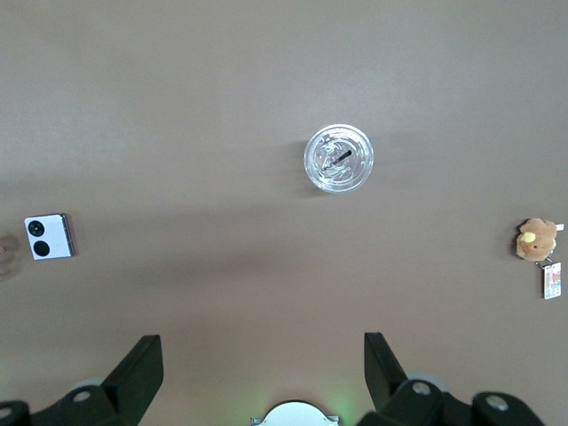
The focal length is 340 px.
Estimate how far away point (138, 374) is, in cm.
12.5
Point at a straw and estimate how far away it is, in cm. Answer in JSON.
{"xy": [338, 159], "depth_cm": 47.9}
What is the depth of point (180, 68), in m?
0.599
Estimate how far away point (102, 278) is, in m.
0.681
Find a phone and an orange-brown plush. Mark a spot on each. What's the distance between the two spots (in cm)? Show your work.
Phone: pixel (48, 236), depth ≈ 64.9 cm
Orange-brown plush: pixel (536, 238), depth ≈ 60.7 cm
Gap in the image plane ≈ 90.0 cm
Depth gap = 64.9 - 60.7 = 4.2 cm
Straight-line distance = √(gap in the image plane² + depth gap²) = √(90.0² + 4.2²) = 90.1 cm
